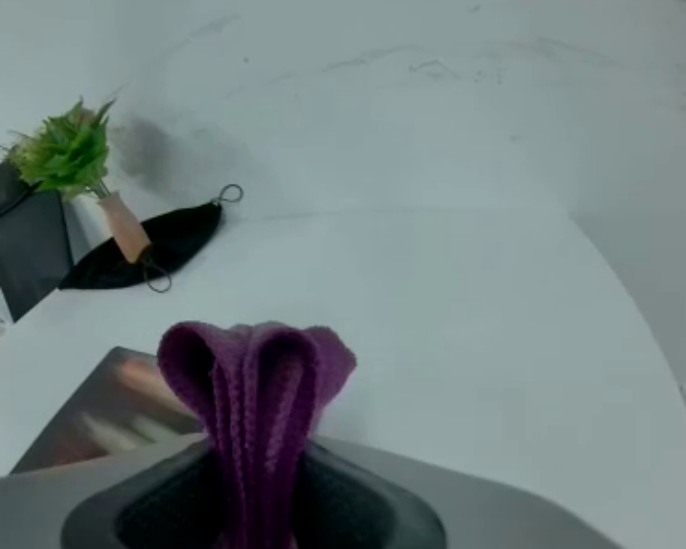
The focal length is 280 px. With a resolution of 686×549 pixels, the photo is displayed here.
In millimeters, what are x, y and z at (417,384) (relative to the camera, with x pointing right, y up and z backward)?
(54, -74, -189)

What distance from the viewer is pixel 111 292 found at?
346mm

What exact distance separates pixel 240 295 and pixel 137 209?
448 millimetres

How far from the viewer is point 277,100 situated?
354mm

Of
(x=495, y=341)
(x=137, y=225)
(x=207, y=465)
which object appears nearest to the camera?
(x=207, y=465)

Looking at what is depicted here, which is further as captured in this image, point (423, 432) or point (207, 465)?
point (423, 432)

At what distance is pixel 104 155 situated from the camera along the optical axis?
0.918 ft

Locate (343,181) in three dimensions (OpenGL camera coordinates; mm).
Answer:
(4, 137, -411)

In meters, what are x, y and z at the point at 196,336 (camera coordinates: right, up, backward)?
(-0.050, -0.021, -0.085)

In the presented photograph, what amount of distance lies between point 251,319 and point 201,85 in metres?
0.37

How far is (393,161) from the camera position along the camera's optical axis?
38.0 centimetres

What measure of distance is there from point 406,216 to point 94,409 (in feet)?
1.42

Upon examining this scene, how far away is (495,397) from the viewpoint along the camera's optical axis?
174 mm

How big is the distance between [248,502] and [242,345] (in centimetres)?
5.3

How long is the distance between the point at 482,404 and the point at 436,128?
319mm

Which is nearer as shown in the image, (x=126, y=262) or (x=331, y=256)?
(x=331, y=256)

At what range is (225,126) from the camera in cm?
38.5

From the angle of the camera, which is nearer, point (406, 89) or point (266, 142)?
point (406, 89)

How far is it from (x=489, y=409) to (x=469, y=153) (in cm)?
31.1

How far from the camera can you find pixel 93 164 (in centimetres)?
29.9

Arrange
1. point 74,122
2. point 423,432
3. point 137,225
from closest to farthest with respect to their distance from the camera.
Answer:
point 423,432 < point 74,122 < point 137,225

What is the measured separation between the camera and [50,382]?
0.629ft

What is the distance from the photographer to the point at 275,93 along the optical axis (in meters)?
0.35
